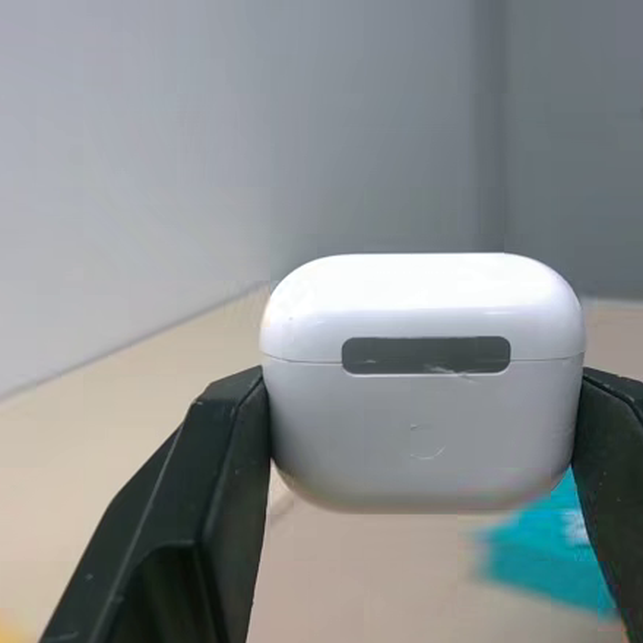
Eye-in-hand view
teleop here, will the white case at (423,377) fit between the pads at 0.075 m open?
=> yes
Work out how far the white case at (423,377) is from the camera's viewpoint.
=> Roughly 3.3 in from the viewpoint.
